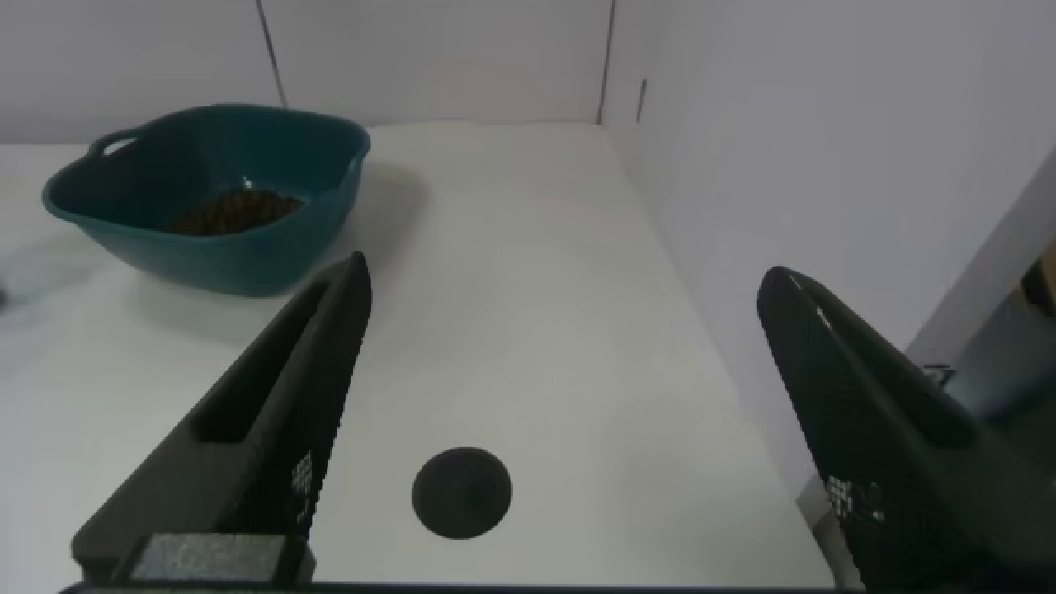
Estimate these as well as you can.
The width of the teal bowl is twenty-two centimetres.
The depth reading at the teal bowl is fifty-two centimetres.
